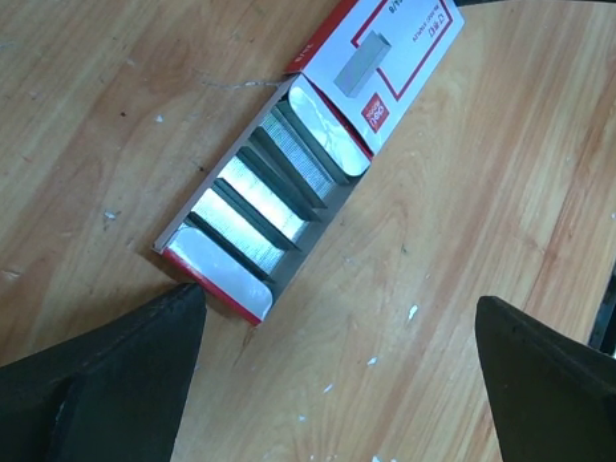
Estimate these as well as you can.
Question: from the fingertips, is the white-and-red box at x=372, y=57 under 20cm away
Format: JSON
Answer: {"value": true}

